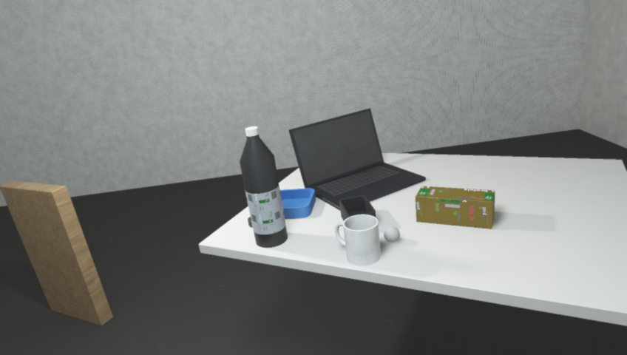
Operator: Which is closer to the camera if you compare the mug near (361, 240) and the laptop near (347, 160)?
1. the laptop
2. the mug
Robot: 2.
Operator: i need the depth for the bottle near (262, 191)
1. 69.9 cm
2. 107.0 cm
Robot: 2.
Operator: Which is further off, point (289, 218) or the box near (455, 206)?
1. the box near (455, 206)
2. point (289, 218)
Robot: 2.
